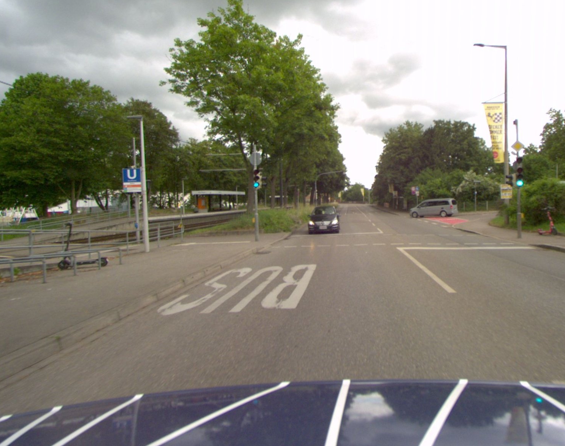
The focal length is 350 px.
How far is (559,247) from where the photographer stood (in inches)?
403

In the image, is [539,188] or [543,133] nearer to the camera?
[539,188]

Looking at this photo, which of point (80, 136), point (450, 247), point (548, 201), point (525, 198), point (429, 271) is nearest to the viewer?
point (429, 271)

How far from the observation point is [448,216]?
3321 centimetres

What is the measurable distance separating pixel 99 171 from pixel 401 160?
42.4m

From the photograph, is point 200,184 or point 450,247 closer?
point 450,247

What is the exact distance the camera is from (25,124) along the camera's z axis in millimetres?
27134

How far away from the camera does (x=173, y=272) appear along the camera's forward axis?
9.43m

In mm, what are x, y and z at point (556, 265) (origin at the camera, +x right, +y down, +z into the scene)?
(7328, 1164, 8079)

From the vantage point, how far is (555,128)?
200 feet

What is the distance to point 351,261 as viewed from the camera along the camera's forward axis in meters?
10.0

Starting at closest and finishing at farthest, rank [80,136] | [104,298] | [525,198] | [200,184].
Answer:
[104,298]
[525,198]
[80,136]
[200,184]

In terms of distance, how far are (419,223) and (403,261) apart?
18.1 metres

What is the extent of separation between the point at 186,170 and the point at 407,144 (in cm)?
3252

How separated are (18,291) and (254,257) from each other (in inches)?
231

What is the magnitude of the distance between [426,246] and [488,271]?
496 centimetres

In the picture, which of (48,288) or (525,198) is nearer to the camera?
(48,288)

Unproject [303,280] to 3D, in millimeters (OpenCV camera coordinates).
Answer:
(549, 1292, 7881)

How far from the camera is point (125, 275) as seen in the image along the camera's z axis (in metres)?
9.60

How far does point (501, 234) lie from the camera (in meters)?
15.8

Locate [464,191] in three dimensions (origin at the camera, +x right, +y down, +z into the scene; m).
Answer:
(20.95, -3.53, 36.27)

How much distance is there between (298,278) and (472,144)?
52757mm

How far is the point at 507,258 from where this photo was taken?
30.7ft
